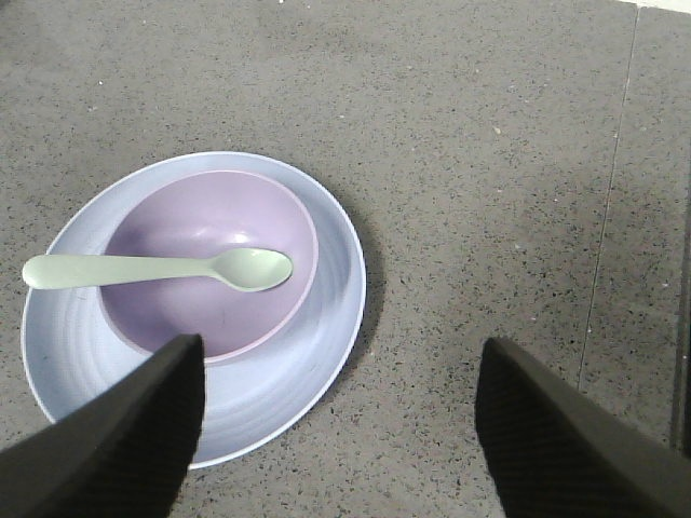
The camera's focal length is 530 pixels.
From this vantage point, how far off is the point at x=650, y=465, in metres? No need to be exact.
0.07 m

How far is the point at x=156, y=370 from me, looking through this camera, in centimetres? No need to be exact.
10 cm

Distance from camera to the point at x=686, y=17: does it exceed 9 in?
Yes

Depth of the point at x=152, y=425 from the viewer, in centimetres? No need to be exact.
8 cm

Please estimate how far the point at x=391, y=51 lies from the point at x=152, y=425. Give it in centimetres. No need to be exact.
47 cm

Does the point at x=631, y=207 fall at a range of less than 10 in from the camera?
No

